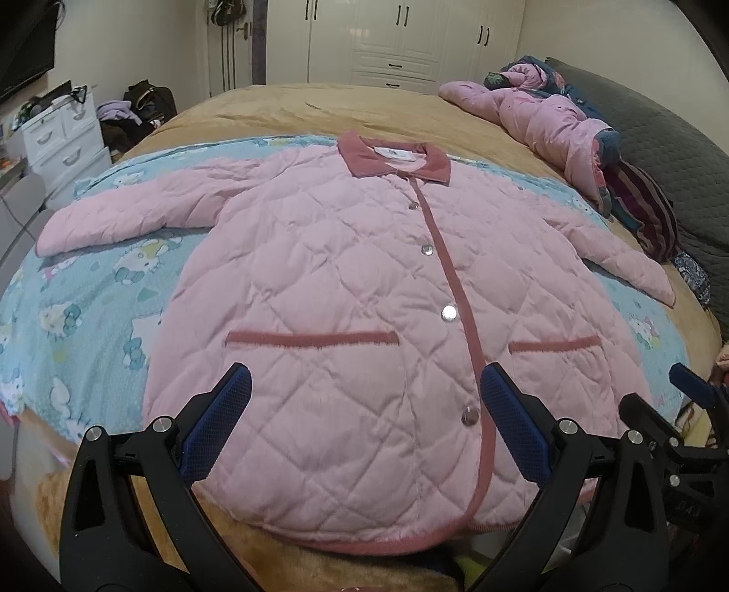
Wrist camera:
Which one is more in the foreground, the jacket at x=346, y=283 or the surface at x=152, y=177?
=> jacket at x=346, y=283
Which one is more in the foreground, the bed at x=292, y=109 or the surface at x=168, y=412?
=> surface at x=168, y=412
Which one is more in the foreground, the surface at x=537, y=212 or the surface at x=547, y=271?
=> surface at x=547, y=271
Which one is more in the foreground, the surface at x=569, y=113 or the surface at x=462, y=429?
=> surface at x=462, y=429
